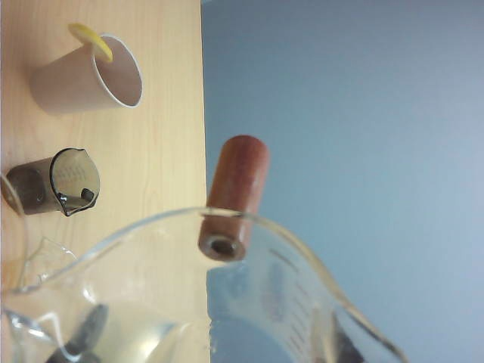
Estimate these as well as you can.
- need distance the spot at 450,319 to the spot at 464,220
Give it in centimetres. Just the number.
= 20.0
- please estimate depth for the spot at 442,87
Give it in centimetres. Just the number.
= 73.3
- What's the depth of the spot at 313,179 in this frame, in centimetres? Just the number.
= 80.3
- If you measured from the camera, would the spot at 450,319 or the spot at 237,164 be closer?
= spot at 237,164
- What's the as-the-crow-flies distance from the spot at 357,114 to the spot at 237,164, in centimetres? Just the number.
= 73.0
